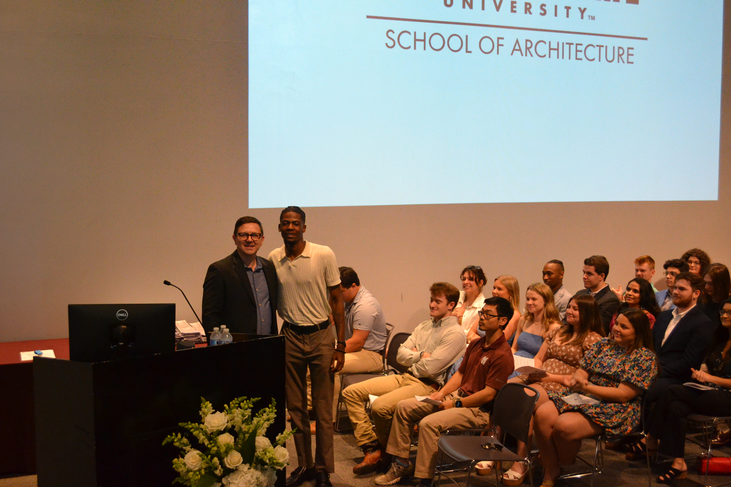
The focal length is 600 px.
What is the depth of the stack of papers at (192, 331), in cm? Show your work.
Edges: (175, 337), (206, 337)
Actual span ≈ 21.4 cm
Span in the image = 206 - 175 = 31 px
Distance from the camera = focal length · actual span / span in the image = 600 · 21.4 / 31 = 414.2 cm
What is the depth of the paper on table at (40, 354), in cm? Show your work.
Edges: (20, 356), (54, 353)
Actual span ≈ 21.3 cm
Span in the image = √((54 - 20)² + (356 - 353)²) = 34 px
Distance from the camera = focal length · actual span / span in the image = 600 · 21.3 / 34 = 375.9 cm
